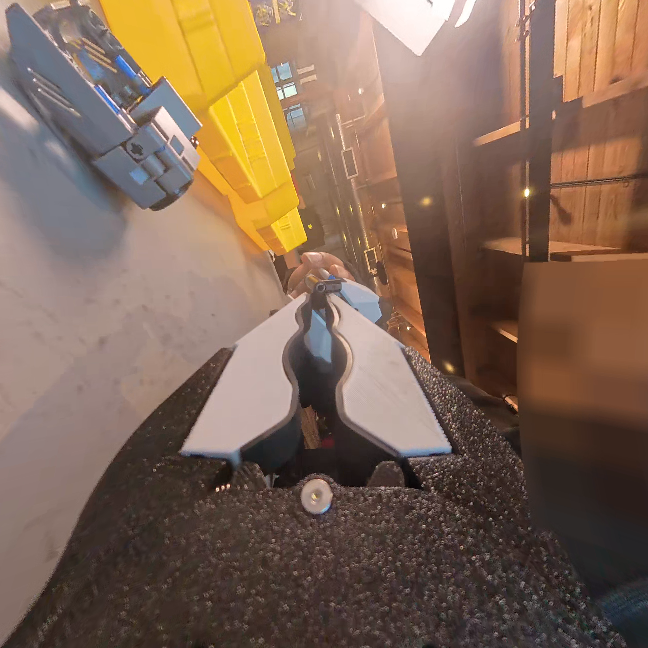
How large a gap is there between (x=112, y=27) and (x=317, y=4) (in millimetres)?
5920

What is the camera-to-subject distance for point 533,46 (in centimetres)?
209.7

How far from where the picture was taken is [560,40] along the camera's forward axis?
2.259 meters

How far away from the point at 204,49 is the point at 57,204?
180 millimetres

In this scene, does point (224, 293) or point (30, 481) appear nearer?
point (30, 481)

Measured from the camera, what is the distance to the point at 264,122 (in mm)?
390

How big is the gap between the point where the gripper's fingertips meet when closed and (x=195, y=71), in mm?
201

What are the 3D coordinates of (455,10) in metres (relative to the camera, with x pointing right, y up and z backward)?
(0.219, 0.520, -0.451)

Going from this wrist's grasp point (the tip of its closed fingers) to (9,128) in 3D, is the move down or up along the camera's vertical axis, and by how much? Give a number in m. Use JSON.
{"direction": "up", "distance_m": 0.054}

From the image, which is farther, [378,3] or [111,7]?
[378,3]

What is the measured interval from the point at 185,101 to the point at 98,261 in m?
0.165

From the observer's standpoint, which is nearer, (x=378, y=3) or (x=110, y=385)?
(x=110, y=385)

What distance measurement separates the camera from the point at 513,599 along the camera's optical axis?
4.0 centimetres

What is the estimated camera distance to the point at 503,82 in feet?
8.977

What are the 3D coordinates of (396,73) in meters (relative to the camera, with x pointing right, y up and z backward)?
(0.912, 3.136, -3.407)

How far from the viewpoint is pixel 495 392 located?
15.015 feet

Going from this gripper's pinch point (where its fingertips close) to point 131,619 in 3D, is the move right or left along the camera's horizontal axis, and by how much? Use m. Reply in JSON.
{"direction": "left", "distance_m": 0.027}

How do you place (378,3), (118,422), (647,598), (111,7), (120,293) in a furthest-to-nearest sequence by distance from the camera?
1. (378,3)
2. (111,7)
3. (647,598)
4. (120,293)
5. (118,422)

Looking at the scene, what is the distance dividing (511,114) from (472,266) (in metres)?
1.808

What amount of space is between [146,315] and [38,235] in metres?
0.052

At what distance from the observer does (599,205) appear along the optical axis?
235.4cm

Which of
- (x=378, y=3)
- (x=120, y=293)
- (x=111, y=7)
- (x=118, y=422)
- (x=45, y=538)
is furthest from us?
(x=378, y=3)

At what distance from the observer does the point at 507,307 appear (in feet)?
12.871

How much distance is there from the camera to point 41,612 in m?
0.041

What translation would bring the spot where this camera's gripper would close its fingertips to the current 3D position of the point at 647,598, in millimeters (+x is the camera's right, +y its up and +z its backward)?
(208, -191, -22)

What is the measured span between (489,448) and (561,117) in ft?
11.926

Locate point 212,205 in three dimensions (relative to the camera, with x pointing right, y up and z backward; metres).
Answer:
(-0.133, 0.142, -0.324)
